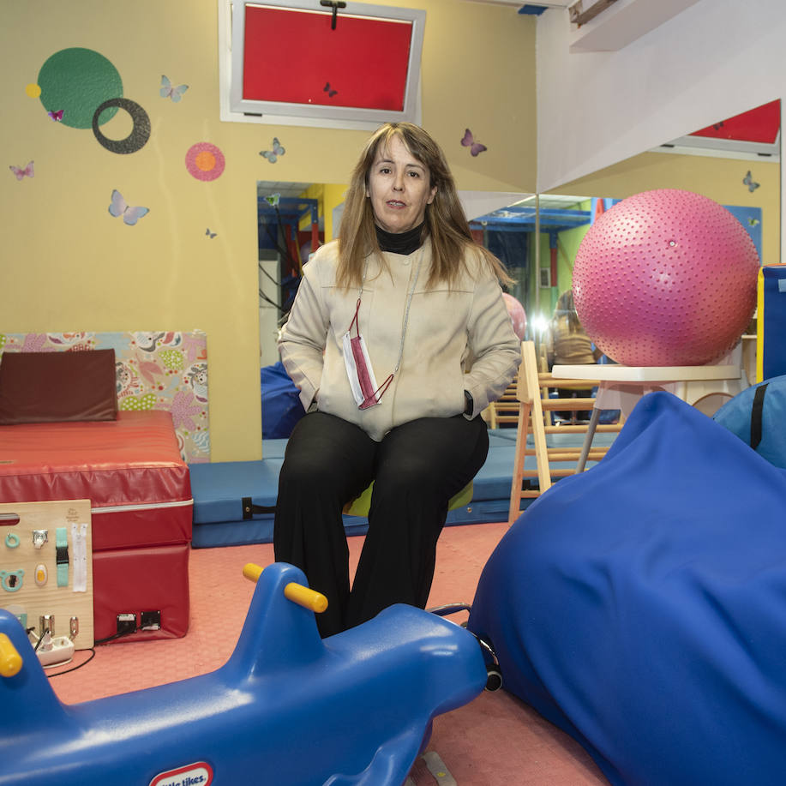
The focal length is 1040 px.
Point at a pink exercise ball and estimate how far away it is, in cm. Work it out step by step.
Location: (664, 280)
Opposite edges: (575, 302), (756, 257)
Apparent span = √((756 - 575)² + (302 - 257)²) = 187 px
Real span ≈ 55.3 cm
Depth = focal length · real span / apparent span = 1040 · 55.3 / 187 = 307.6 cm
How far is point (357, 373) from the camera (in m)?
2.534
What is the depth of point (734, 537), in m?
2.110
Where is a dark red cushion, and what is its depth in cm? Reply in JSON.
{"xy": [57, 387], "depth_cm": 444.4}
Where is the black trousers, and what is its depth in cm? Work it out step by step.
Location: (393, 507)
Opposite edges: (311, 585), (457, 415)
Apparent span = √((457 - 311)² + (585 - 415)²) = 224 px
Real span ≈ 50.2 cm
Depth = focal length · real span / apparent span = 1040 · 50.2 / 224 = 233.1 cm
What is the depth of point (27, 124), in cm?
465.0
